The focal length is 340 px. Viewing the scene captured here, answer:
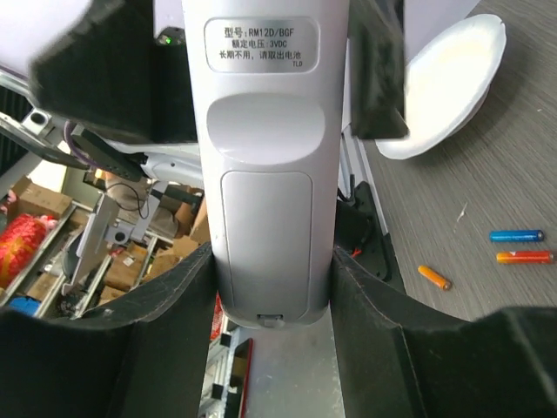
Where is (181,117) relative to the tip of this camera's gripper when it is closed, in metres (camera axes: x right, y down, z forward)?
(-0.045, -0.062, 0.017)

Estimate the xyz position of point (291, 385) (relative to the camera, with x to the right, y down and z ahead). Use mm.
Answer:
(18, 266, 511)

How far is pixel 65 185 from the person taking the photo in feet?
13.754

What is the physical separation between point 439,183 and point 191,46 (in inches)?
15.80

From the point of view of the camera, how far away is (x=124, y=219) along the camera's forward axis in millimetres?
757

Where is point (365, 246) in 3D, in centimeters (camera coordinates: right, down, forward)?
(12.3, 5.3, 48.8)

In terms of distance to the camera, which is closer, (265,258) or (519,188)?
(265,258)

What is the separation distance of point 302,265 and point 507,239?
277mm

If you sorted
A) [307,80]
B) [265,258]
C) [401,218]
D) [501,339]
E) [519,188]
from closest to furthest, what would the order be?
[501,339]
[307,80]
[265,258]
[519,188]
[401,218]

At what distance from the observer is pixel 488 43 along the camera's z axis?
0.397 meters

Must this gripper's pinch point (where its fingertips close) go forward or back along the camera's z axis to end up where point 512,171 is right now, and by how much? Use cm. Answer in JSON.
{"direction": "forward", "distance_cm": 19.0}

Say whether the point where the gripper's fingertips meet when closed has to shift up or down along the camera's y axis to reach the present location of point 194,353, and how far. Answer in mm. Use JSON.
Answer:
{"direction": "down", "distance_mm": 22}

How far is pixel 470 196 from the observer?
1.221ft

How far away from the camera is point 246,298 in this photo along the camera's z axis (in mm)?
122

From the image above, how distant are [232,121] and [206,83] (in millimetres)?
12

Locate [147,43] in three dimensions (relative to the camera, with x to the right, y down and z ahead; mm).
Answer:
(-56, -69, 142)

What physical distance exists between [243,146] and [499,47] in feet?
1.318

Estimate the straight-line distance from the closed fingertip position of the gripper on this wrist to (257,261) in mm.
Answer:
35

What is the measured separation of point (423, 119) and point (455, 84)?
2.33 inches

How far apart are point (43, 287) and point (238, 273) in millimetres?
4538

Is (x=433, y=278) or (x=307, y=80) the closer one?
(x=307, y=80)

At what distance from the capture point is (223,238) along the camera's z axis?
11.3cm

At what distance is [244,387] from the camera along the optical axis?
639 millimetres

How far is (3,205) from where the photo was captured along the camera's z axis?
3.817 meters

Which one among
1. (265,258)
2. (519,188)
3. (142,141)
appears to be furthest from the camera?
(519,188)

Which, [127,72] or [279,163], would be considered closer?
[279,163]

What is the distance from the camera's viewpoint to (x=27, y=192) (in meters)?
3.961
